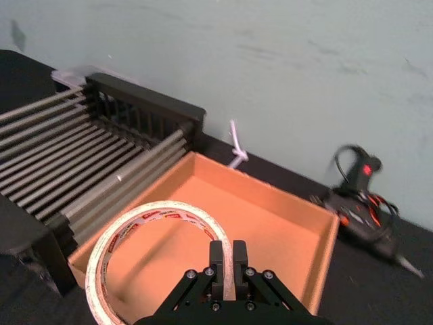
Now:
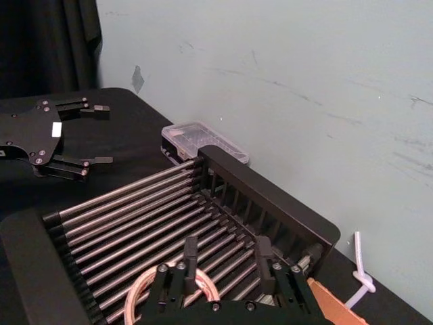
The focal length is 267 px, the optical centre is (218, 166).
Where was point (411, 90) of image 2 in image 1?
out of view
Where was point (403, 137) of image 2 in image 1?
[239, 29]
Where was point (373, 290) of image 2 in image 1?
[247, 159]
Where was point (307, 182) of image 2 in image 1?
[189, 92]
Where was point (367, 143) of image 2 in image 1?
[219, 42]
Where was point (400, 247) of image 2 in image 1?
[259, 121]
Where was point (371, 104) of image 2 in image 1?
[213, 7]
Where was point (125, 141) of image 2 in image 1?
[17, 94]
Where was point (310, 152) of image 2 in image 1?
[184, 63]
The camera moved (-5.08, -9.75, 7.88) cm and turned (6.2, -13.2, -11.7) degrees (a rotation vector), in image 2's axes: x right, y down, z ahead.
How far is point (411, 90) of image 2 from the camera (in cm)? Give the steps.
In image 1: out of view, so can't triangulate
Estimated depth ≈ 26.2 cm
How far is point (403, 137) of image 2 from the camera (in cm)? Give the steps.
In image 1: (239, 29)
Lens distortion: small
With the camera's turn undone = (239, 29) rotated by (-6.2, 13.2, 11.7) degrees = (326, 70)
Disparity in x = 326 − 403 = -77 px
Pixels from centre = 326 − 218 = 108 px
Depth = (focal length × move right − pixels from centre × move ahead) ÷ disparity = (267 × (-5.08) − 108 × 7.88) ÷ (-77) = (-1356.36 − 851.04) ÷ (-77) = -2207.4 ÷ (-77) = 28.7 cm
